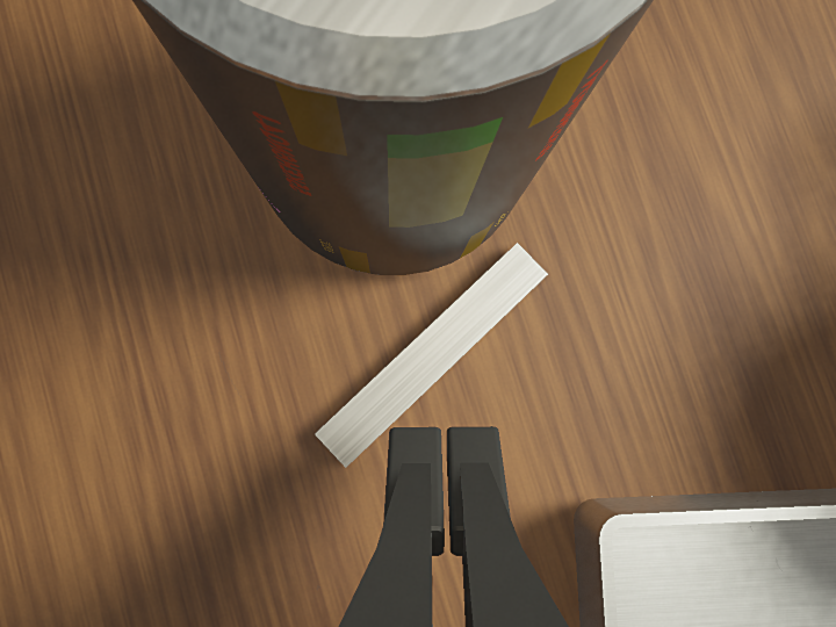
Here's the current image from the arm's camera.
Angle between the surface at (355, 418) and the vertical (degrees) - 90°
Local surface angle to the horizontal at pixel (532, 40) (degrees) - 45°
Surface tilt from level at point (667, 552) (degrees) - 0°
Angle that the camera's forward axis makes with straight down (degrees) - 7°
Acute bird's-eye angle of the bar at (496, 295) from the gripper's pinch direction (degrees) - 43°
